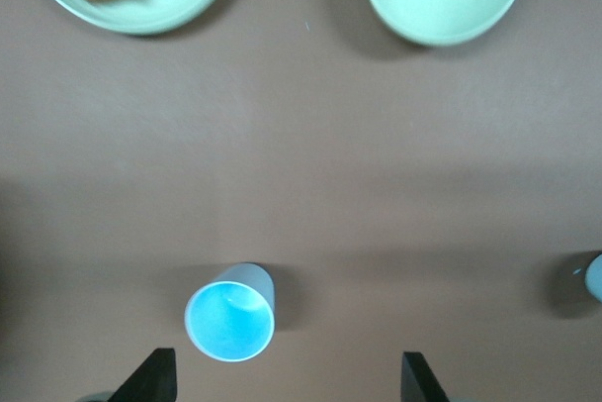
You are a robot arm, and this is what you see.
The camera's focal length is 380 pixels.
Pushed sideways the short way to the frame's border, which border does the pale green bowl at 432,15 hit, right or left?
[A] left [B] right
[B] right
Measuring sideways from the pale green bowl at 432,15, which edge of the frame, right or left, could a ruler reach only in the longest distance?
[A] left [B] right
[A] left
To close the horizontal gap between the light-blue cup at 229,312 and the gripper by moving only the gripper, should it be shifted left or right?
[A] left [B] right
[A] left
